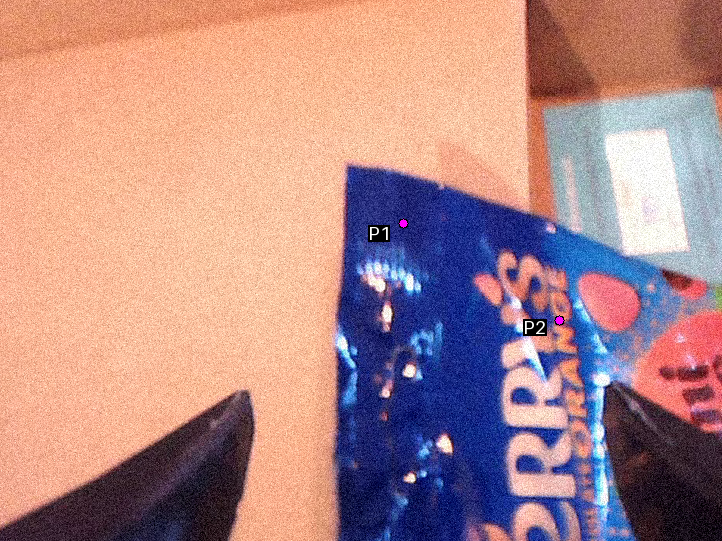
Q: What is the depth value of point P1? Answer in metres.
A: approximately 0.156 metres
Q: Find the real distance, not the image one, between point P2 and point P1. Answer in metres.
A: approximately 0.046 metres
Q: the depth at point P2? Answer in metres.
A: approximately 0.168 metres
